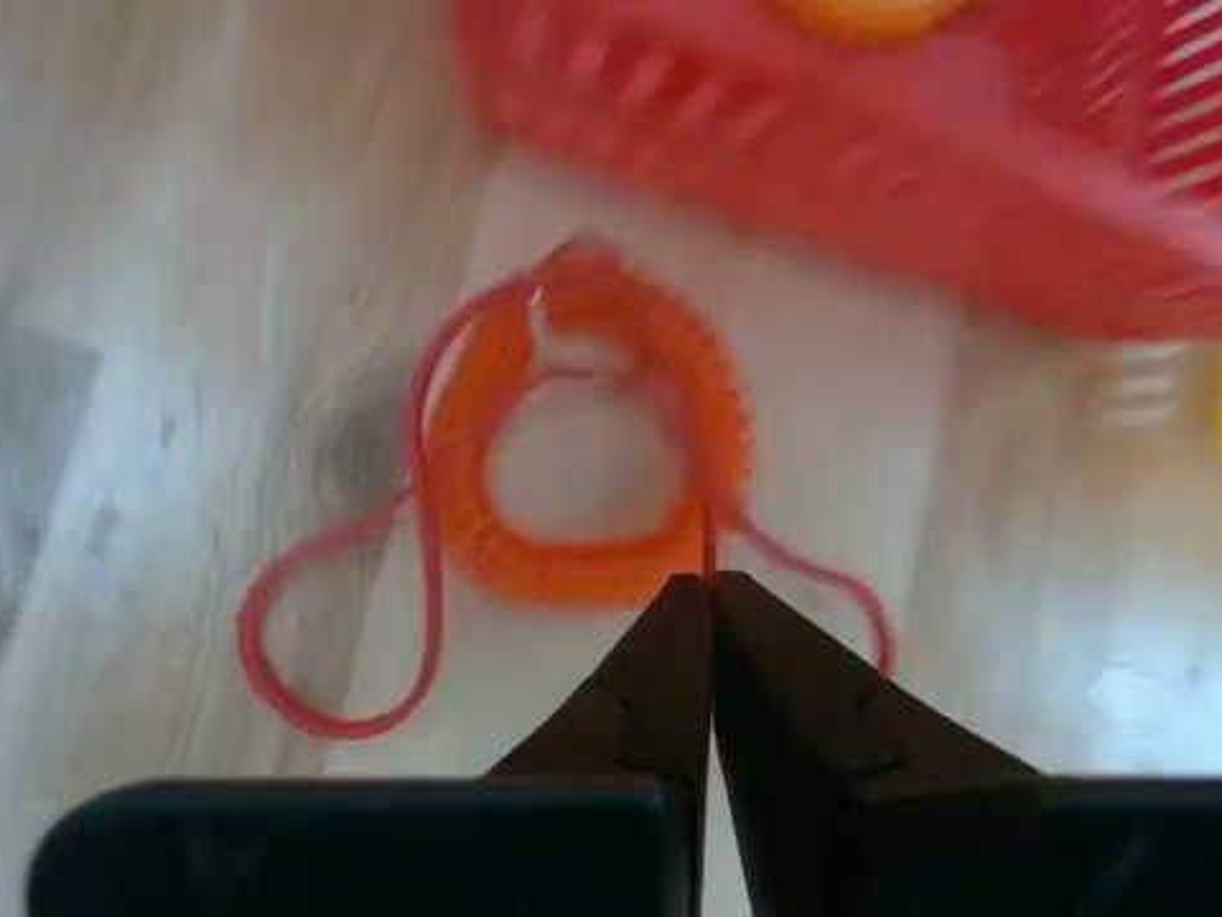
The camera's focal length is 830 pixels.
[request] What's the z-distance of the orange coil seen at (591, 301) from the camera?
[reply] Roughly 13.0 cm from the viewpoint.
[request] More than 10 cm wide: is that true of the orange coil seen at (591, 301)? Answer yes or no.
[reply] no
